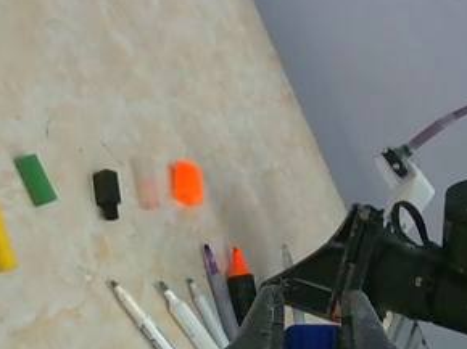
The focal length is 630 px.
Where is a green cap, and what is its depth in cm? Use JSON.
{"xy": [39, 187], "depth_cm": 37.8}
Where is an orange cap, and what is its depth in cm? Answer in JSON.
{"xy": [185, 176], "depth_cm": 51.0}
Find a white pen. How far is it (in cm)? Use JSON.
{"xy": [142, 320], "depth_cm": 42.1}
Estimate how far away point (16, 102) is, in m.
0.39
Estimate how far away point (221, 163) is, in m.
0.58
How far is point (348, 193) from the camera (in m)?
0.84
